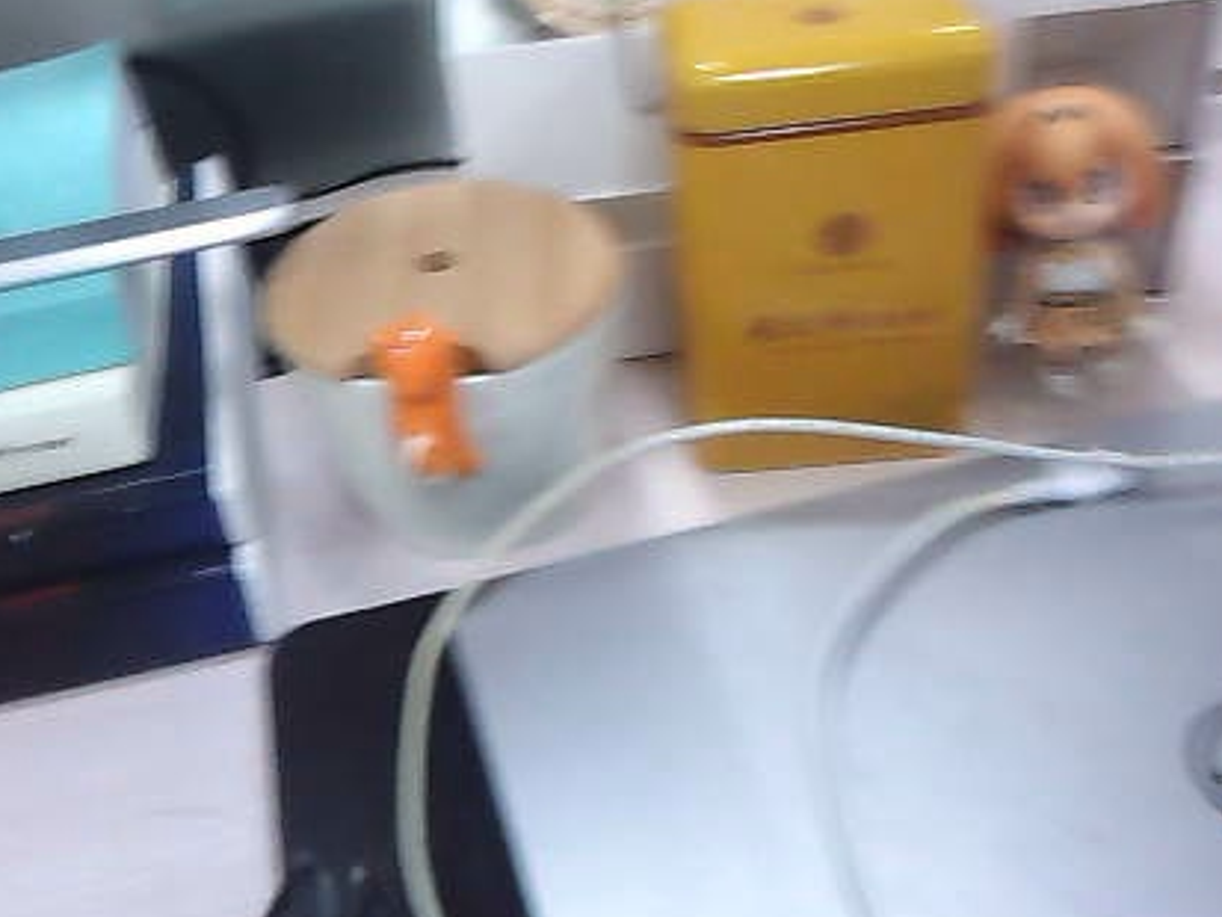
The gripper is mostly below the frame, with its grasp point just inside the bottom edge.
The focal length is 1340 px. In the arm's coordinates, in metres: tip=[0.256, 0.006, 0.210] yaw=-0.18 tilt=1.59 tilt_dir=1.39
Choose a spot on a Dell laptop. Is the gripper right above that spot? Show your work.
Dell laptop: pixel (933, 785)
Where the gripper would land: below the image
Gap right in the image ≈ 0.082 m
Gap up in the image ≈ 0.144 m
Image right, in the arm's axes = (cos(yaw), sin(yaw)) = (cos(-0.18), sin(-0.18)) = (0.984, -0.179)
Image up, in the arm's axes = (-sin(yaw), cos(yaw)) = (0.179, 0.984)
Move = gap right × image right + gap up × image up = 0.082 × (0.984, -0.179) + 0.144 × (0.179, 0.984) = (0.106, 0.127) m
Goal = tip + move = (0.256, 0.006) + (0.106, 0.127) = (0.362, 0.133) m
Length of the move = √(0.106² + 0.127²) = 0.165 m
Lined up (within 0.02 m)? 0.165 ≥ 0.02, so no
